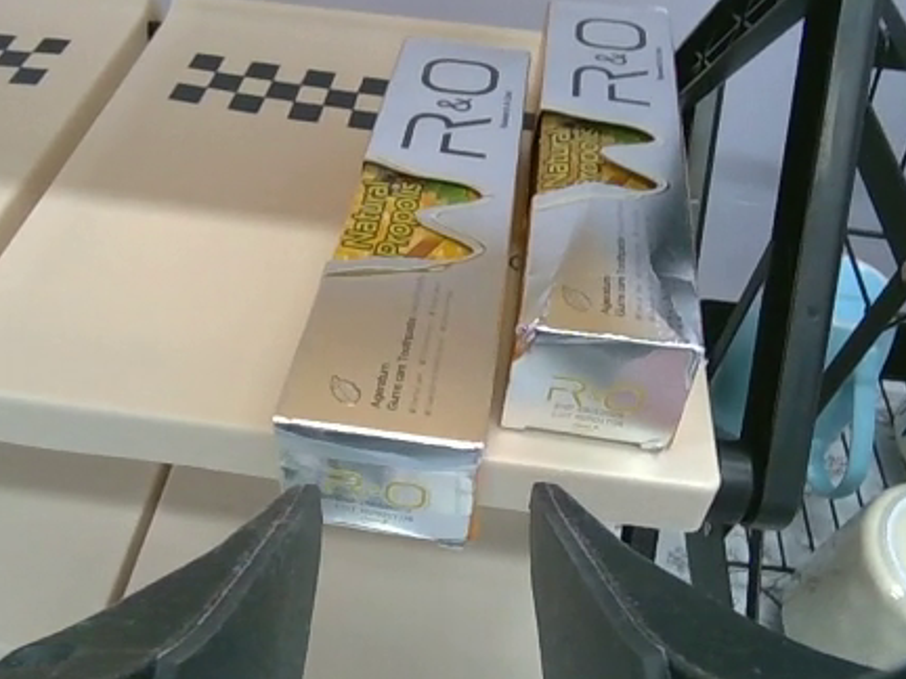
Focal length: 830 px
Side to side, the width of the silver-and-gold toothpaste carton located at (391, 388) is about 47 millimetres.
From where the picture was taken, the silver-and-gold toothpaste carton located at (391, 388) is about 189 millimetres away.
